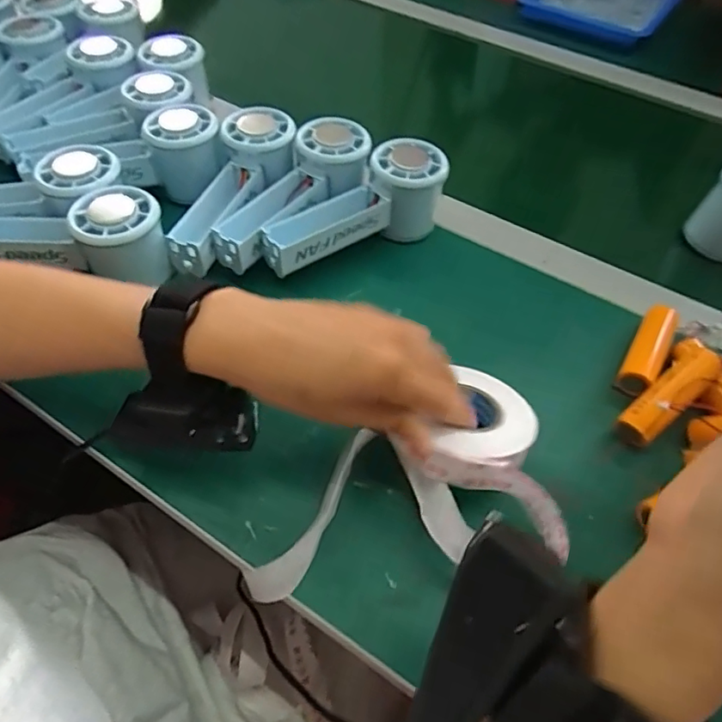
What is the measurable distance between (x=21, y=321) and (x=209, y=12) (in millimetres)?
864

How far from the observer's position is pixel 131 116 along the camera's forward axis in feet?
1.472

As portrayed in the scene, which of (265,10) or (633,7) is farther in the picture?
(265,10)

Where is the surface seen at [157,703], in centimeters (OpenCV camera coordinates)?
(-12.7, 21.4, 33.9)

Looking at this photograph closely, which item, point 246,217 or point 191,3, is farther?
point 191,3

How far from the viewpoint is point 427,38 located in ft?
2.320

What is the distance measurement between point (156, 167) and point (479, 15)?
520 millimetres

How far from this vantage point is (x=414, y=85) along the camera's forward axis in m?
0.822

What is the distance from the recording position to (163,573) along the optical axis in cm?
44.4

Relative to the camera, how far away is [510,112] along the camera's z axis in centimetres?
99.4

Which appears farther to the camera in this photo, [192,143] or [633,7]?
[633,7]

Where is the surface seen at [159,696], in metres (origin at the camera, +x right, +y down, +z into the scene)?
(-0.127, 0.212, 0.342)

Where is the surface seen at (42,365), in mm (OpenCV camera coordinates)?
(-177, 3, 302)

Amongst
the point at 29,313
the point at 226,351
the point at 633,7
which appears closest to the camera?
the point at 226,351

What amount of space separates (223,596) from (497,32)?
0.698m

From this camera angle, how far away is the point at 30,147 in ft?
1.401

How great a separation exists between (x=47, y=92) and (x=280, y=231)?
11.05 inches

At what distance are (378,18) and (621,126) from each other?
434mm

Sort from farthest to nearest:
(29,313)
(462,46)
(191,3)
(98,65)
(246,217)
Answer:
1. (191,3)
2. (462,46)
3. (98,65)
4. (246,217)
5. (29,313)

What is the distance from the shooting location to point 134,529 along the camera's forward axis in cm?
46.4

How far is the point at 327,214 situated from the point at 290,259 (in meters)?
0.045

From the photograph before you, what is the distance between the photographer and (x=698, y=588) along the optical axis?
0.498 feet

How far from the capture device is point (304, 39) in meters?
0.867
